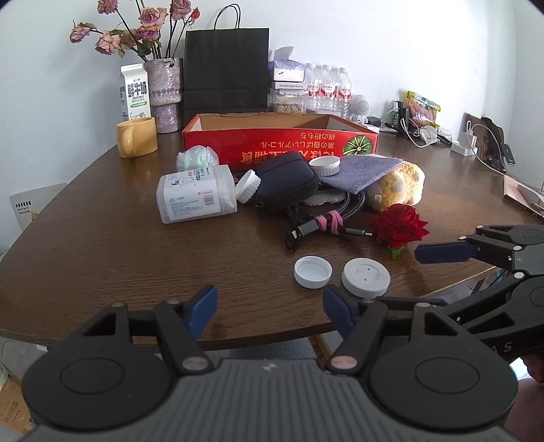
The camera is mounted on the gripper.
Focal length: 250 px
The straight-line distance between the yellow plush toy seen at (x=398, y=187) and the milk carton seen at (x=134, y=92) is 680 mm.
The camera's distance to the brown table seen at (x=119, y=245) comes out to 226 mm.
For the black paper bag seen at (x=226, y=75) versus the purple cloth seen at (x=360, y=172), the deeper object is the black paper bag.
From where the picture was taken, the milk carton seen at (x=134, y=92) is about 556 mm away.
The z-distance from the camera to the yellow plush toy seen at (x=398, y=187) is 267 mm.
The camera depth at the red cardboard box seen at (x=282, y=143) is 375 mm.
